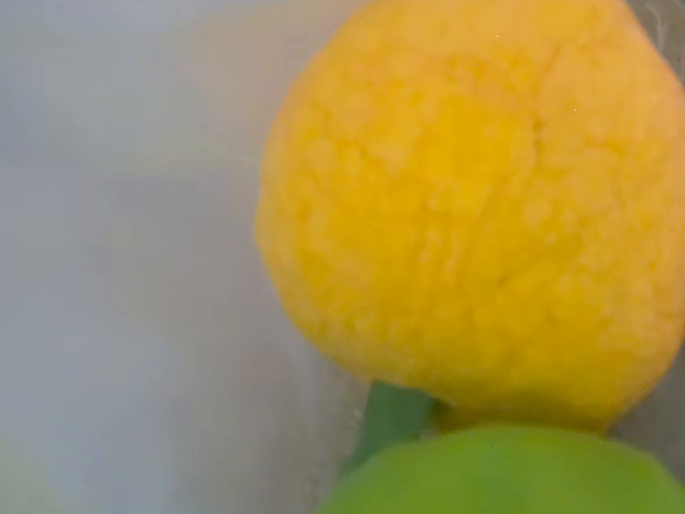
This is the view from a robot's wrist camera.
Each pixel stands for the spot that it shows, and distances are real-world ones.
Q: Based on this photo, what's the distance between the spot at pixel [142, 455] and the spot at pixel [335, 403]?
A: ~35 millimeters
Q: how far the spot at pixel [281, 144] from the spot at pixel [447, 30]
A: ~26 millimeters
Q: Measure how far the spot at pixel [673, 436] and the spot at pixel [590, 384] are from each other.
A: ~41 millimeters
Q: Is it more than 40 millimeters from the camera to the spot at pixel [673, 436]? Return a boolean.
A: true
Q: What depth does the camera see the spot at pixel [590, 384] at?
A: ~74 millimeters
